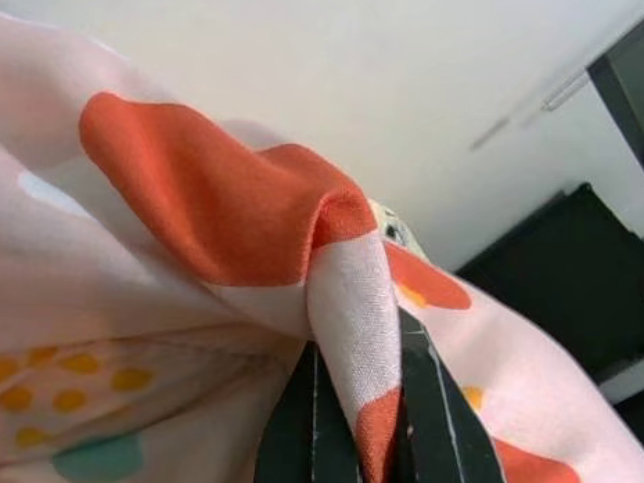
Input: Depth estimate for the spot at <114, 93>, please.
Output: 12.2 cm
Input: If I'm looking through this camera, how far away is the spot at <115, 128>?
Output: 10.3 cm
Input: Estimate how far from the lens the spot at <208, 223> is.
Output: 9.1 cm
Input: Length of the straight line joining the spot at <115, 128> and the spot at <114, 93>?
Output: 2.3 cm
